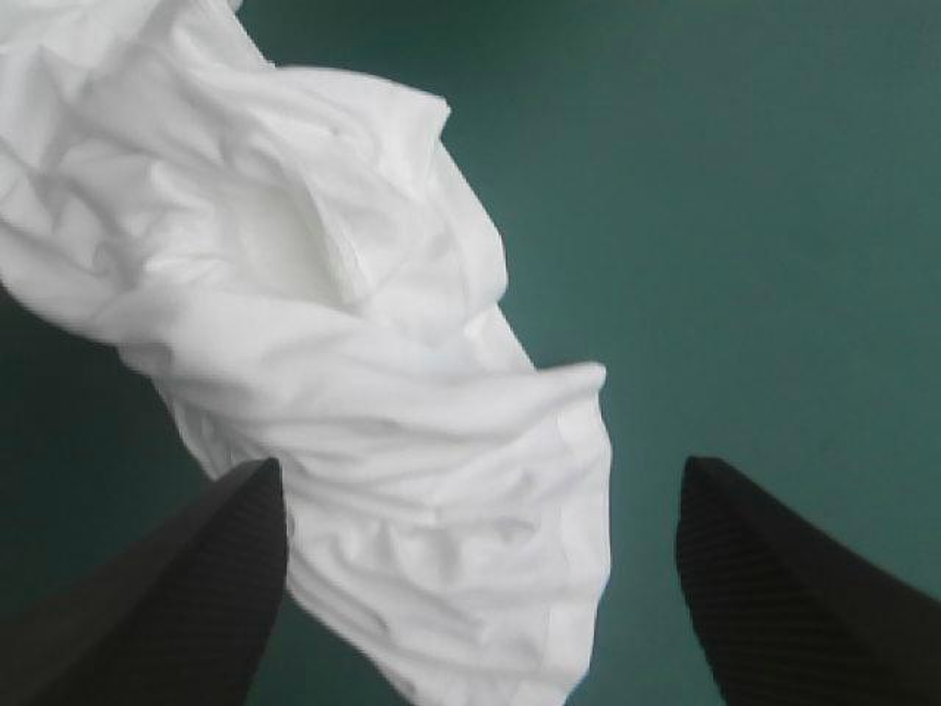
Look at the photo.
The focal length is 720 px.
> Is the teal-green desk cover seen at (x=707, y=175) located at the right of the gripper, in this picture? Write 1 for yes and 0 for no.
1
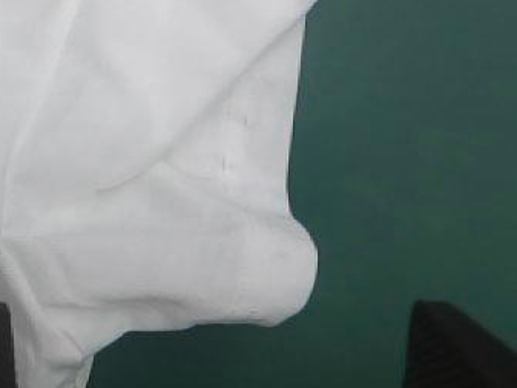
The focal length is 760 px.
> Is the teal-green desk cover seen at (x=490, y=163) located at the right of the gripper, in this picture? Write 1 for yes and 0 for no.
1
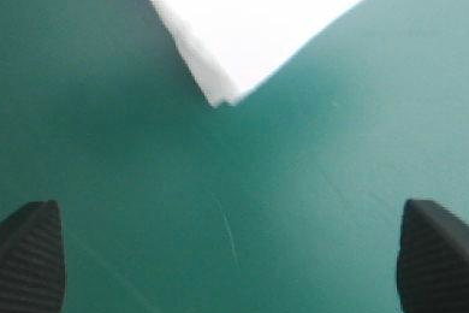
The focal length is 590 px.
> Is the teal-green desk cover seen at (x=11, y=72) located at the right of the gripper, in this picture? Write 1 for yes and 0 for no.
0
